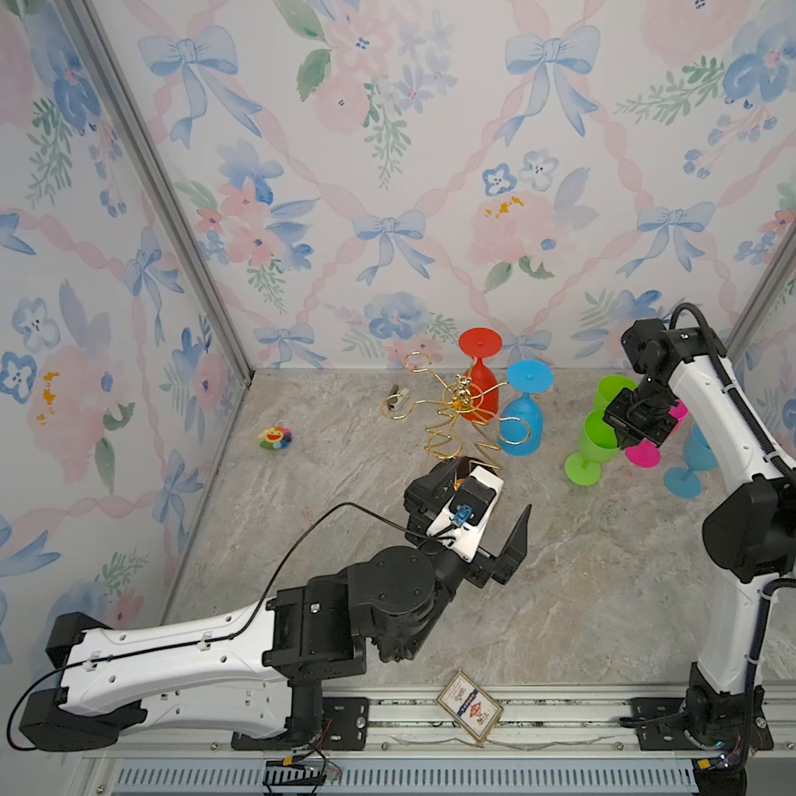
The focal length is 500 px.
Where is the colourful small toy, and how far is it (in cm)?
(274, 438), 108.6 cm
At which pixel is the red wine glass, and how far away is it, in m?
(478, 343), 0.854 m
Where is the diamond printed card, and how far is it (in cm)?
(462, 697), 76.9 cm
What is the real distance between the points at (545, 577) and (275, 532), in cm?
52.3
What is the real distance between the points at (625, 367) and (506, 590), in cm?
68.2
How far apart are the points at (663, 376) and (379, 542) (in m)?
0.588
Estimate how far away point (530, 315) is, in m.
1.149
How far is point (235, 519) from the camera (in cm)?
98.3
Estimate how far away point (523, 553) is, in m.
0.498
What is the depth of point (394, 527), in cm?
42.4
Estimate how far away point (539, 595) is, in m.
0.889
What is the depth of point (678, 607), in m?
0.874
